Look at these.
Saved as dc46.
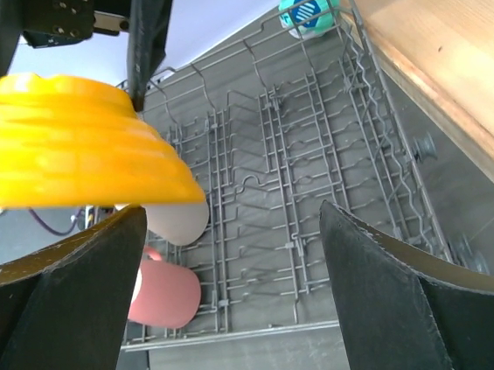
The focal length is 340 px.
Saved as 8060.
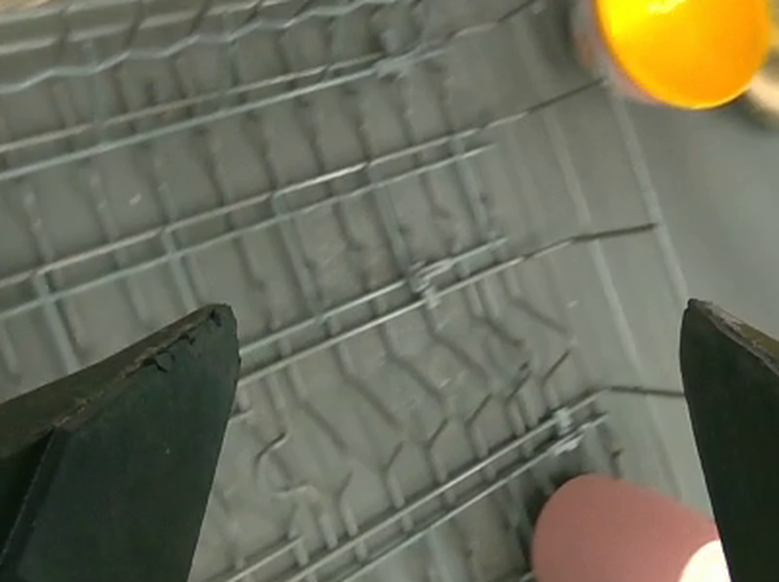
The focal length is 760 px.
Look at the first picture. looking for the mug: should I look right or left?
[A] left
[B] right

A

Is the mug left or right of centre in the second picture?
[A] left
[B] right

B

